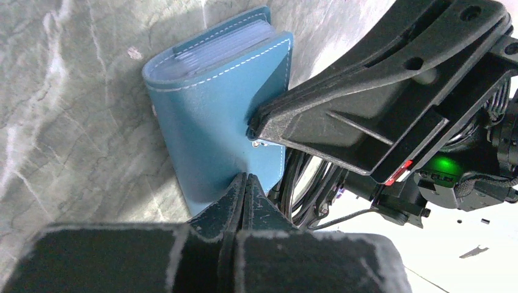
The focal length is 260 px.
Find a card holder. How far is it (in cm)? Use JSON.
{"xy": [218, 74], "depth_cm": 10.1}
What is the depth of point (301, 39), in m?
0.184
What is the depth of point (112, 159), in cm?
10.4
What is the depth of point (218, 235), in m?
0.067
